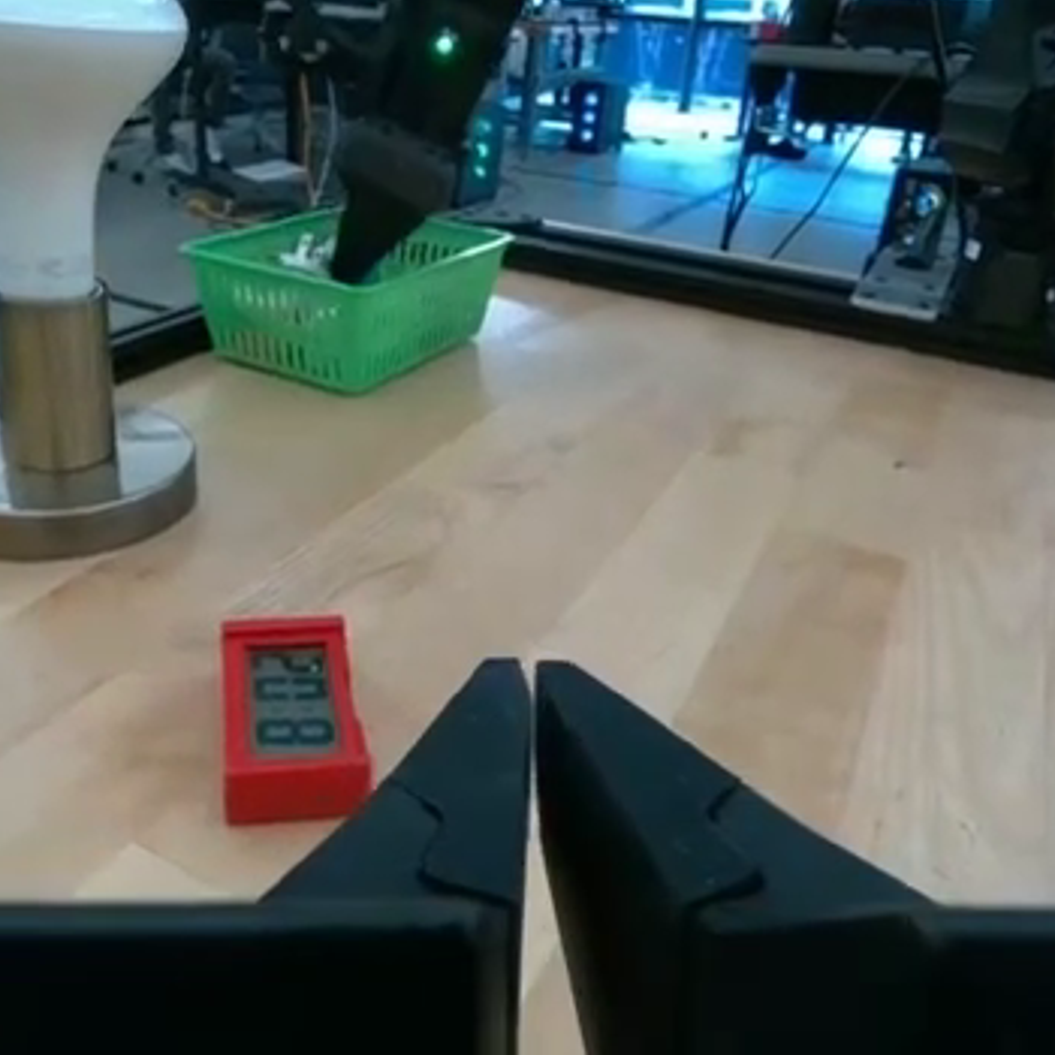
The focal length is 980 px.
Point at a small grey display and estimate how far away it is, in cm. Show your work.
Position in the image: (293, 712)
Edges: (250, 705), (331, 699)
Size in pixels = sqrt((331 - 250)^2 + (705 - 699)^2) = 81 px
Physical size ≈ 2.0 cm
Distance = focal length * physical size / size in pixels = 980 * 2.0 / 81 = 24.2 cm
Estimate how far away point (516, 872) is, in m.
0.06
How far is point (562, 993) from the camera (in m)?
0.19
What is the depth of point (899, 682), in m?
0.29
